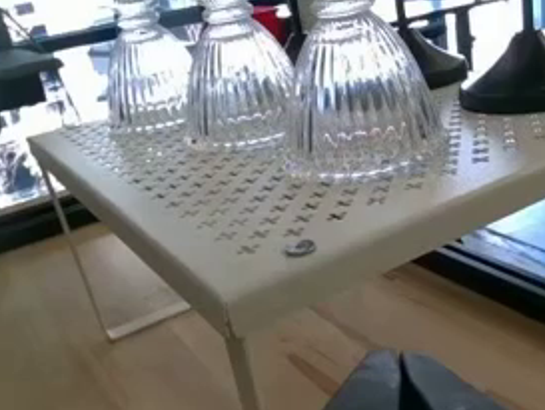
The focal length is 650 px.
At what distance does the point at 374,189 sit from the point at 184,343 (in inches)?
11.02

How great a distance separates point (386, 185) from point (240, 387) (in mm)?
90

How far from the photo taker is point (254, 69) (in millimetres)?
309

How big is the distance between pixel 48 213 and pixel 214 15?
0.525m

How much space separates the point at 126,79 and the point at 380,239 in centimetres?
24.6

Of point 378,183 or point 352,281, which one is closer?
point 352,281

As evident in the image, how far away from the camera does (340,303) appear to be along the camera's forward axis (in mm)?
472

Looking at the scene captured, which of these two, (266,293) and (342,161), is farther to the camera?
(342,161)

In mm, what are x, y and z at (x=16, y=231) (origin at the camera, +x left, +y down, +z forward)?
(278, 30, 741)

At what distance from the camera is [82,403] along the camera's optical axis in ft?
1.394

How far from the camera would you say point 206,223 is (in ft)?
0.751

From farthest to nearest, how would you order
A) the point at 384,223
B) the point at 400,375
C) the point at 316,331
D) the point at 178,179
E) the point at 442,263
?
the point at 442,263, the point at 316,331, the point at 178,179, the point at 384,223, the point at 400,375

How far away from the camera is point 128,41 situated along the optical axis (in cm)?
39.4

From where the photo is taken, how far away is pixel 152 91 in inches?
15.38

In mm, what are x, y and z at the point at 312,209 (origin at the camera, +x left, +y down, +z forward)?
(-14, 2, 220)

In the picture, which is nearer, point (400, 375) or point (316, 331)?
point (400, 375)

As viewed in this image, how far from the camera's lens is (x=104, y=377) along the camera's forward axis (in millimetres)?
448

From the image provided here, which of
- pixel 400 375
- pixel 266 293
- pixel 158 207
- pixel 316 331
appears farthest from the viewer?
pixel 316 331

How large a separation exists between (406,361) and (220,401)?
0.317 m

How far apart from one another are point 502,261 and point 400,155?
259 millimetres

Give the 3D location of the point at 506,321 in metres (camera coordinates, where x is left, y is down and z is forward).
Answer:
(-0.155, 0.077, 0.411)

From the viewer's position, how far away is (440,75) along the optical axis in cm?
36.1

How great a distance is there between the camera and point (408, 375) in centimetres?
8.8
